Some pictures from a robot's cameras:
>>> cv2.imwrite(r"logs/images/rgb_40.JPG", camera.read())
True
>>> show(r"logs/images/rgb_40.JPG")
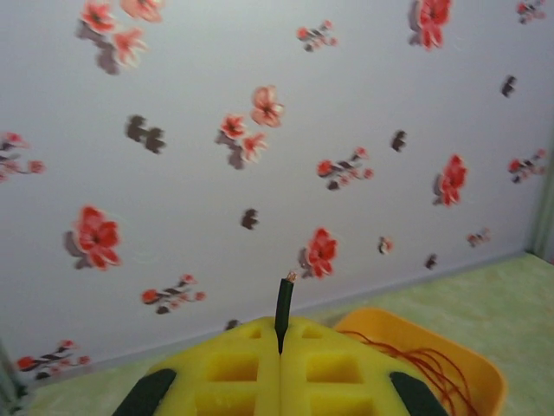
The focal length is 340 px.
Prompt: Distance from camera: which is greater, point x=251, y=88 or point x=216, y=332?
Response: Point x=216, y=332.

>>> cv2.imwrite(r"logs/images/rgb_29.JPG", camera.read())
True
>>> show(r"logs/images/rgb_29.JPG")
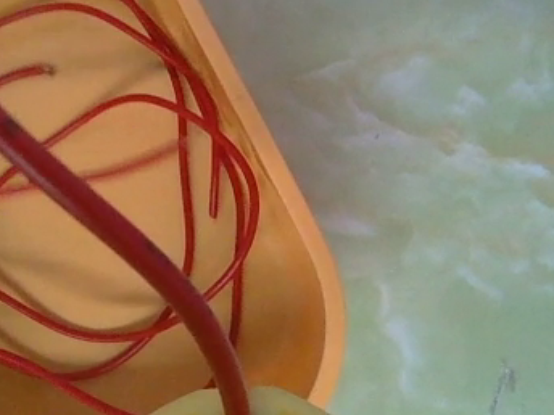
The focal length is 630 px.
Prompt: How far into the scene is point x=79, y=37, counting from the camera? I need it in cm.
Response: 24.8 cm.

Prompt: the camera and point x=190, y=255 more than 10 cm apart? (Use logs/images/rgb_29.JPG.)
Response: Yes.

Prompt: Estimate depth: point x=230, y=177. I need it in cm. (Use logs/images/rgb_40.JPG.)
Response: 60.1 cm.

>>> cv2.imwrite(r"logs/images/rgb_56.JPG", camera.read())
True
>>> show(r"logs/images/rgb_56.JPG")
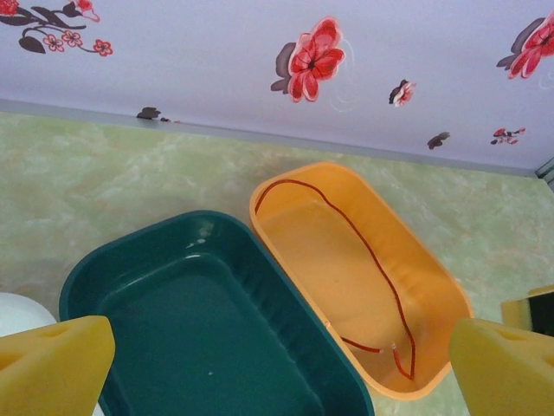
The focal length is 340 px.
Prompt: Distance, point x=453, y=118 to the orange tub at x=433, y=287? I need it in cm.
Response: 33.0 cm.

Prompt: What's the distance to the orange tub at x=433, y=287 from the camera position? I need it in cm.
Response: 37.7 cm.

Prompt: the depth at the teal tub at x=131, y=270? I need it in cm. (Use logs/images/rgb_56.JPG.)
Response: 30.8 cm.

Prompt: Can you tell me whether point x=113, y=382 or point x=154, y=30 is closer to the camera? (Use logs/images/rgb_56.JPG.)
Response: Point x=113, y=382.

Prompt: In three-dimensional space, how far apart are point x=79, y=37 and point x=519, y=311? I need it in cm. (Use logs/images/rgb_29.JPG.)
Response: 20.0 cm.

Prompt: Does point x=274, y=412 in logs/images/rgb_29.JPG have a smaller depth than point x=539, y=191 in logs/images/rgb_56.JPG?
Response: Yes.

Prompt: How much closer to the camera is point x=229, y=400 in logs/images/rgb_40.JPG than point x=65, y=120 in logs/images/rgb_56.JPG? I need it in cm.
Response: 35.7 cm.

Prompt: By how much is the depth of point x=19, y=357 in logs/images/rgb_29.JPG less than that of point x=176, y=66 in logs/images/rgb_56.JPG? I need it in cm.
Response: 18.9 cm.

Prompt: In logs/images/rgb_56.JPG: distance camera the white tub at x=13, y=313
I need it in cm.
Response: 23.1 cm.

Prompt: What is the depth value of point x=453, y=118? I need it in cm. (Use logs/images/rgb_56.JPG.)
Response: 56.9 cm.

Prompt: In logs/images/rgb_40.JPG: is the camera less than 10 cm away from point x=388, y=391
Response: Yes.

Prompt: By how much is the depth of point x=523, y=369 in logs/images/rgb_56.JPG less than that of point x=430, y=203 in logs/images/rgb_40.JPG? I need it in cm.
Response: 68.5 cm.

